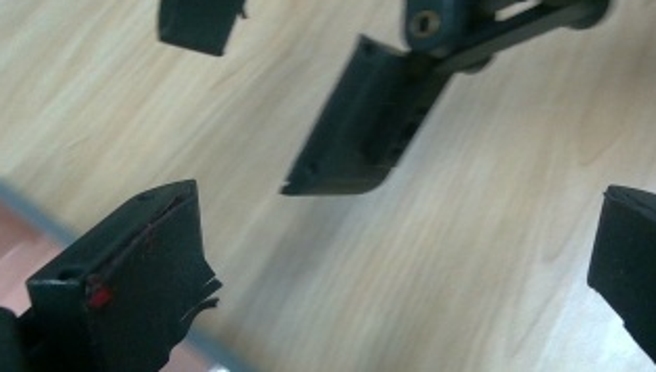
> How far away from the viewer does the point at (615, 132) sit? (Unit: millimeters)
239
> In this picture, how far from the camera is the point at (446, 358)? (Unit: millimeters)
204
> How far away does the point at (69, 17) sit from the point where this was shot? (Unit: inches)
14.3
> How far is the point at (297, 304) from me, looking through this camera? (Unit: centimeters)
22.8
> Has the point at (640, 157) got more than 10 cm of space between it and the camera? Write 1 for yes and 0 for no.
1
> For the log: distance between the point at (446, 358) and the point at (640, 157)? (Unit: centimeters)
14.8
